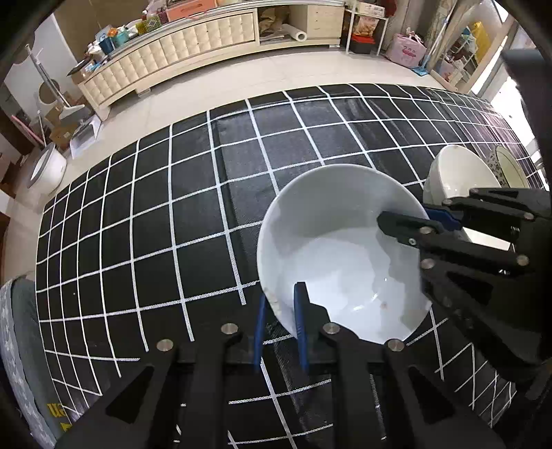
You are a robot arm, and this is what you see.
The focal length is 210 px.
point (428, 82) camera range:
0.988 m
point (259, 59) camera range:
0.992 m
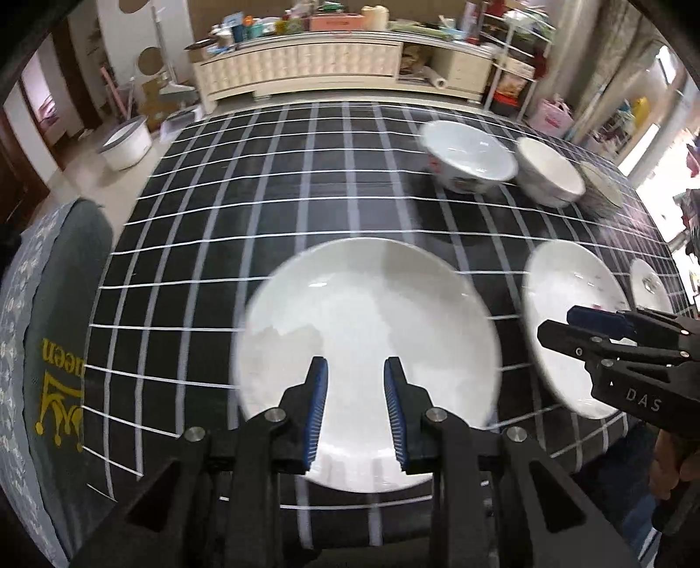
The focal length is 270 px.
point (237, 161) camera range:
0.299 m
point (155, 309) camera range:
0.208 m
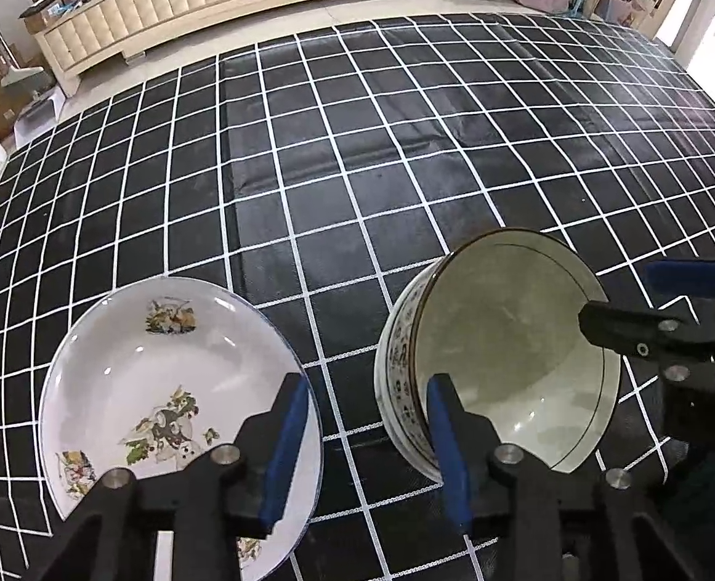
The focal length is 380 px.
point (637, 231) camera range:
0.266 m
point (499, 488) camera range:
0.069 m
